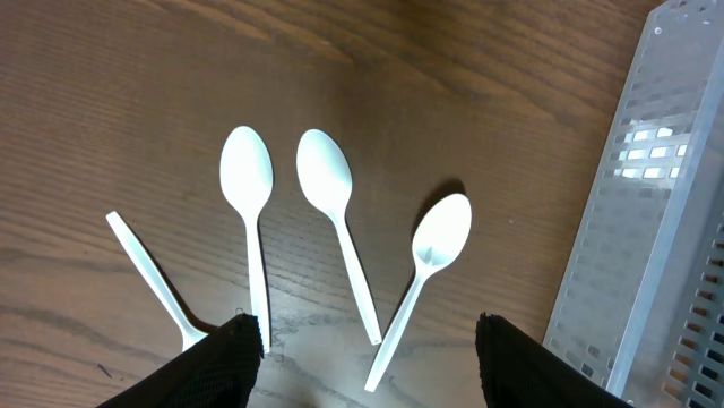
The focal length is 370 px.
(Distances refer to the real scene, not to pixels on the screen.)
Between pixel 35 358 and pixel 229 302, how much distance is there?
5.75 inches

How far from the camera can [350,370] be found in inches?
11.27

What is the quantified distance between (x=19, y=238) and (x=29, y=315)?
57mm

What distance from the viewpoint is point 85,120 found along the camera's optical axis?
0.840 ft

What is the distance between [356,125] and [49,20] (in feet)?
0.726

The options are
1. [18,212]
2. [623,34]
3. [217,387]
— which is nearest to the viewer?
[217,387]

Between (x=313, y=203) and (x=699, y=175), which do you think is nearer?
(x=313, y=203)

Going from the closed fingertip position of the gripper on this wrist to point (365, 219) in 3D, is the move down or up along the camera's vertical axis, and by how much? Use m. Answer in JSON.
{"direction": "up", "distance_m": 0.023}

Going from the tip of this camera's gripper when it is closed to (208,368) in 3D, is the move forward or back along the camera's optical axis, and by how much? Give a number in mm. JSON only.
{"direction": "back", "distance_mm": 27}

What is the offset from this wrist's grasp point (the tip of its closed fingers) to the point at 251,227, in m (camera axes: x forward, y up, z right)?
(0.174, 0.017, -0.082)

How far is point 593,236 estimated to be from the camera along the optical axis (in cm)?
27.2

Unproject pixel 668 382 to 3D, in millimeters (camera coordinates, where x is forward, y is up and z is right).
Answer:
(298, -146, 249)

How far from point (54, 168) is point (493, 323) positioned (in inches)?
12.09

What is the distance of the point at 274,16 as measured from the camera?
260mm

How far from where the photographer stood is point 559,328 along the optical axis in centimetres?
28.2

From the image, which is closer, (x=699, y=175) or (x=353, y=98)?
(x=353, y=98)

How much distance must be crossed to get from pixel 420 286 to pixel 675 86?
0.220 metres

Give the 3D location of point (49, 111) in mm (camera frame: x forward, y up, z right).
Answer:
(254, 65, -220)

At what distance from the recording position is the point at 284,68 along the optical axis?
263 mm

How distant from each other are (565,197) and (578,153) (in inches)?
1.41

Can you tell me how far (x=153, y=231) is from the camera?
0.266 metres

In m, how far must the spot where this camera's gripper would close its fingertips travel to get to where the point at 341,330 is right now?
0.199

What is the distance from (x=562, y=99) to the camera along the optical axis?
281 millimetres

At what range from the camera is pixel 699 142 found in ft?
0.699

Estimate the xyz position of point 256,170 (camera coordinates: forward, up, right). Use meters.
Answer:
(0.265, 0.025, -0.078)

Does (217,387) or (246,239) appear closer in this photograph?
(217,387)

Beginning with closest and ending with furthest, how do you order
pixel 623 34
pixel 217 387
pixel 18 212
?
pixel 217 387, pixel 18 212, pixel 623 34
